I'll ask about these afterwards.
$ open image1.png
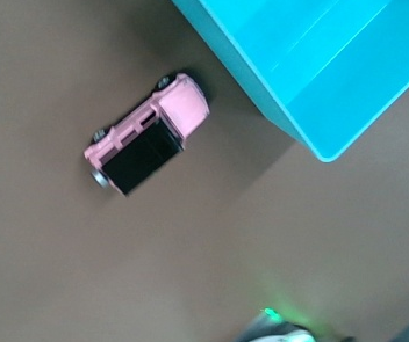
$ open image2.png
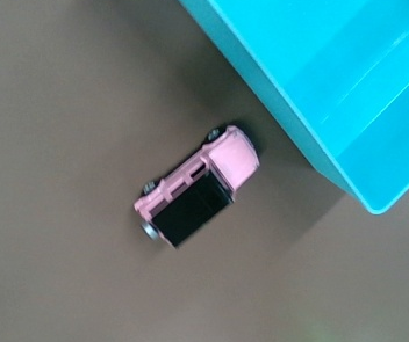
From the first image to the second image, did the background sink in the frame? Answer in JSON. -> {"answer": "yes"}
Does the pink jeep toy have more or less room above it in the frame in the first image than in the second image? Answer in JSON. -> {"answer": "less"}
